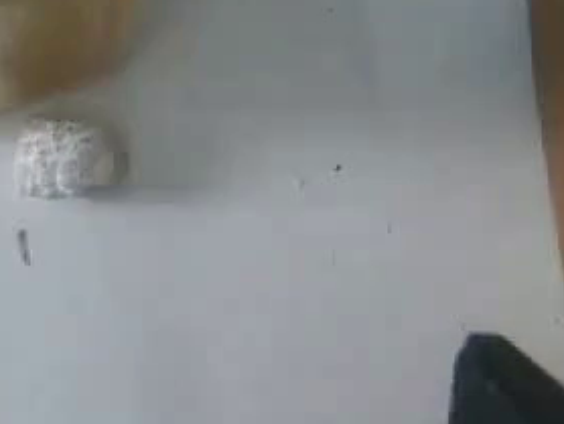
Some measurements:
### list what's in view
A rough whitish lump, a blurry tan-brown object, a dark gripper tip, some small dark specks and a pale surface with a brown strip beside it.

### For this image, determine the depth of point (181, 327). Roughly is fine.
21 cm

### distance from the point at pixel (61, 157) to point (270, 408)? Roughly is fine.
7 cm

### Is the point at pixel (61, 157) more than 40 cm from where the picture was taken?
No

### what depth is point (560, 280) at
Roughly is fine.
23 cm

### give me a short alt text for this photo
A blurry wrist-camera view of a pale flat surface with a few objects near its edges.

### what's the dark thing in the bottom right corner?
It looks like the tip of the gripper's finger.

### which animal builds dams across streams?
The beaver

